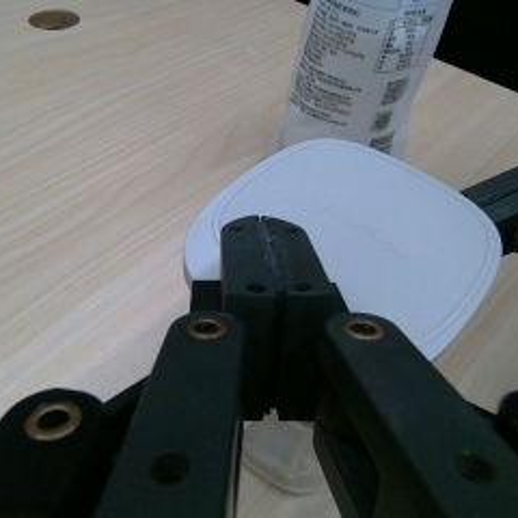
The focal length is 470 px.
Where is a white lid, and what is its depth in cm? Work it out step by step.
Position in the image: (404, 240)
Edge pixels: (221, 194), (492, 284)
Apparent size = sqrt((492 - 221)^2 + (284 - 194)^2) = 286 px
Real size ≈ 7.3 cm
Distance = focal length * real size / apparent size = 470 * 7.3 / 286 = 12.0 cm
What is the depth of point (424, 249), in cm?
11.8
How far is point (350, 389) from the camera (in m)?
0.066
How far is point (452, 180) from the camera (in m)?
0.344
